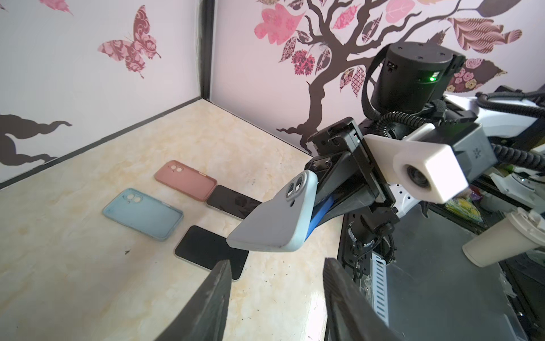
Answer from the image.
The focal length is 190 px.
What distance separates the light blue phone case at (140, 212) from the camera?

43.3 cm

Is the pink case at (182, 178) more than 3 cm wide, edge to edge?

Yes

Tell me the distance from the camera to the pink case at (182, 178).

52.6 cm

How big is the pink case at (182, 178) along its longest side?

15.6 cm

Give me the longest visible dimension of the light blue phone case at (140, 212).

15.5 cm

